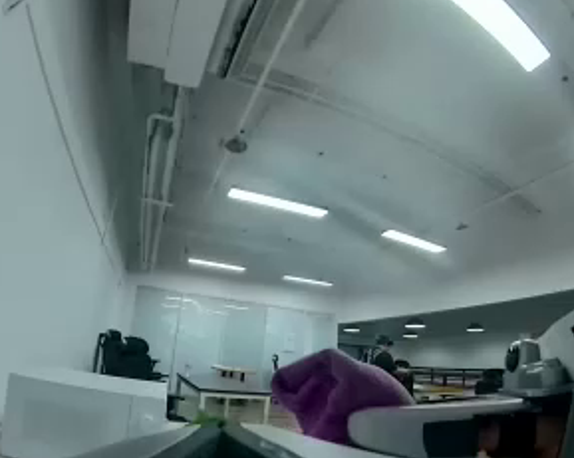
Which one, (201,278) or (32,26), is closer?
(32,26)

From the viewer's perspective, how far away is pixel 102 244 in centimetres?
279.7

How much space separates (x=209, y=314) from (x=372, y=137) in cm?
405.9

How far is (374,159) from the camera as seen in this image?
3923 millimetres

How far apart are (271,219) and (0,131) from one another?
4.659 m

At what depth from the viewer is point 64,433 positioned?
1.720ft

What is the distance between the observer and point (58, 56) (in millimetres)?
1058

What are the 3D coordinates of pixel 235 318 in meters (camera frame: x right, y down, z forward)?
(-0.954, 1.709, 5.505)

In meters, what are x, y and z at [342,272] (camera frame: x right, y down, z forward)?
(1.182, 0.898, 6.378)

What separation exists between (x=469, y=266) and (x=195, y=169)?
496.0 cm

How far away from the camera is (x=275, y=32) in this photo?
221.2 centimetres

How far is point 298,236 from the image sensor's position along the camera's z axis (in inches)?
228.61

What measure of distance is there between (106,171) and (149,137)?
0.563 metres

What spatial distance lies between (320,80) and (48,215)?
96.00 inches

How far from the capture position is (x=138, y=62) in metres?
1.734

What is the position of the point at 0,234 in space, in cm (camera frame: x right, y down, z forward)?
(-108.1, -2.1, 83.0)

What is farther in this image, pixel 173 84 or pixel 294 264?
pixel 294 264

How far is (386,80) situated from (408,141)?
0.737 metres

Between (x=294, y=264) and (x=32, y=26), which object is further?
(x=294, y=264)

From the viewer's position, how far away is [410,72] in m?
2.587

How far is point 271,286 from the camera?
594.2 cm

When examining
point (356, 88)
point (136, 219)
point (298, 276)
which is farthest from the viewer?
point (298, 276)

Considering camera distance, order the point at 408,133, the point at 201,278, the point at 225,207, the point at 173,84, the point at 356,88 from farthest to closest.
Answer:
the point at 201,278
the point at 225,207
the point at 408,133
the point at 356,88
the point at 173,84
